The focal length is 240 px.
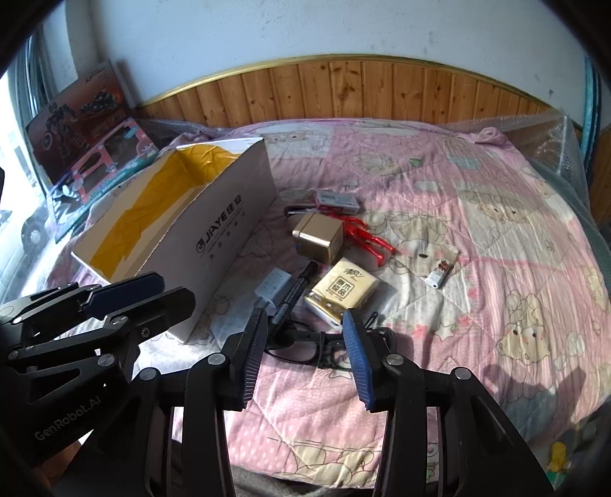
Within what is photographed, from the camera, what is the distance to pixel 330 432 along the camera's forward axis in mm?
180

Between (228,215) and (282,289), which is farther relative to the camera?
(228,215)

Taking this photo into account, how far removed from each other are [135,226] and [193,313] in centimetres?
24.3

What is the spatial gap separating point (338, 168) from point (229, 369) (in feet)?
1.54

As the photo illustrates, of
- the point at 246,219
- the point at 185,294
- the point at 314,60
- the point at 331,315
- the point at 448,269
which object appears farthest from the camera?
the point at 314,60

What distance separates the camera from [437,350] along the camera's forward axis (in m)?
0.22

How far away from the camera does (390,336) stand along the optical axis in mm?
225

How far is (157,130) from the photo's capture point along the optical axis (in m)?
0.71

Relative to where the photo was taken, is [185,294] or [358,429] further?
[358,429]

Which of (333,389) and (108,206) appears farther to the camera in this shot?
(108,206)

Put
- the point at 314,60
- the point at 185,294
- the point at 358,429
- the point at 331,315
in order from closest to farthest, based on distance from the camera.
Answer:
the point at 185,294
the point at 358,429
the point at 331,315
the point at 314,60

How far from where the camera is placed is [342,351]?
9.35 inches

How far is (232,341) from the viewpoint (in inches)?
3.68

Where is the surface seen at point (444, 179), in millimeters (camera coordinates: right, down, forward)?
(301, -156, 416)

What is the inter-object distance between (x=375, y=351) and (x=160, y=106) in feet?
3.38

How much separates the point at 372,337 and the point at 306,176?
16.50 inches

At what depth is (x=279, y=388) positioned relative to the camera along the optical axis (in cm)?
21.7

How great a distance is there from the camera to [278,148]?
584 millimetres

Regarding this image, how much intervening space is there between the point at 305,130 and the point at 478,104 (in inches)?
22.69

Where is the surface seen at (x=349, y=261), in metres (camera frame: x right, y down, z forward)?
(0.065, 0.010, 0.316)

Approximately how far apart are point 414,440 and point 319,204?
0.34 meters

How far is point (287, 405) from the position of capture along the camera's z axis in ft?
0.67

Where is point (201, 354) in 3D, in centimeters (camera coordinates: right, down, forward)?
(-12.0, 12.0, 24.4)
